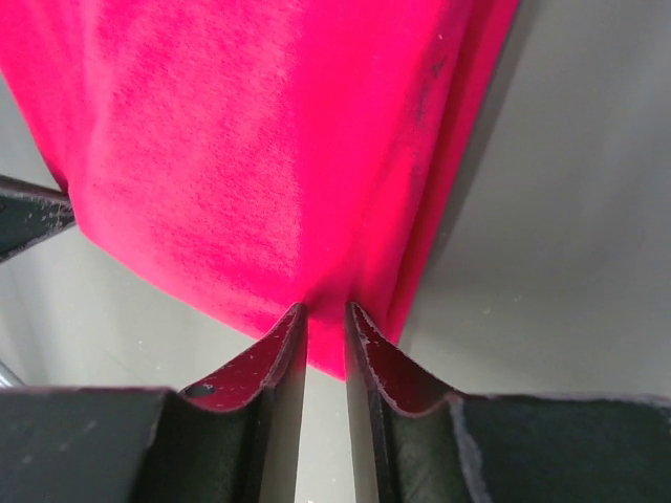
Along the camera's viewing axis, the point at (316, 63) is 11.8 centimeters out.
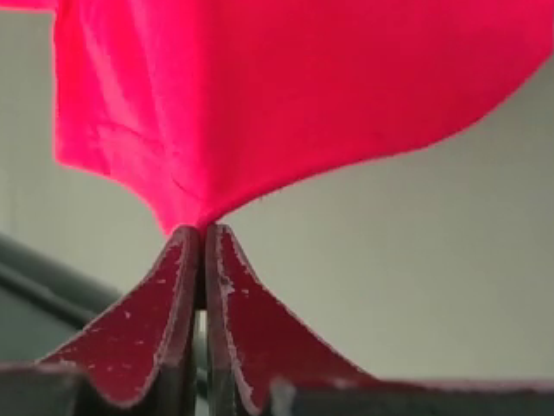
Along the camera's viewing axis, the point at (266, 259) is 34.1 centimeters out.
